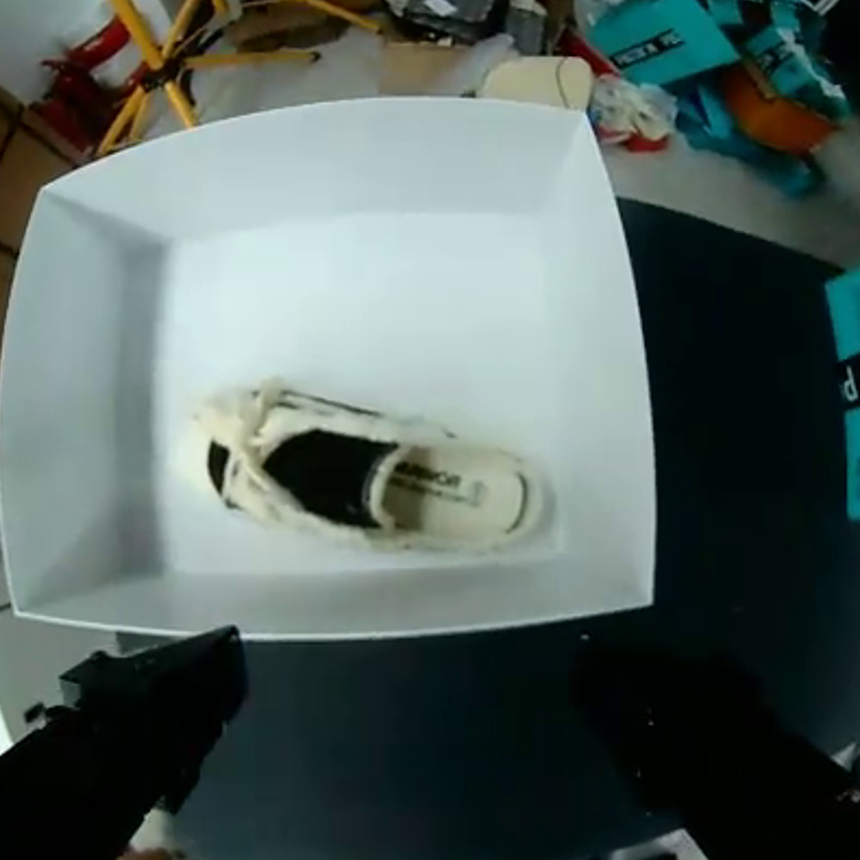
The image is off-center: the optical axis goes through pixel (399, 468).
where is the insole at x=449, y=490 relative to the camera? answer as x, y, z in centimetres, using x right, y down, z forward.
2.4, 0.7, 31.6
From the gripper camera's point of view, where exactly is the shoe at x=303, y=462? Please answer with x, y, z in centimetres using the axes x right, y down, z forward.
-6.9, -1.1, 28.1
